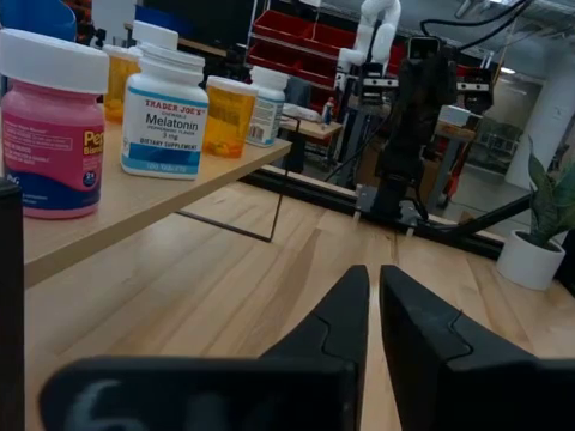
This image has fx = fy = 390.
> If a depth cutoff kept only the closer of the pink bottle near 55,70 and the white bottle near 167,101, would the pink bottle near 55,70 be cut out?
No
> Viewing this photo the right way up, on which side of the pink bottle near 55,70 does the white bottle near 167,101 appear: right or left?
Right
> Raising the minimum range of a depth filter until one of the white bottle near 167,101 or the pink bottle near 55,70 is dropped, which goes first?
The pink bottle
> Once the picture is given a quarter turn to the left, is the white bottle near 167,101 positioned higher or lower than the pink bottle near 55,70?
Higher
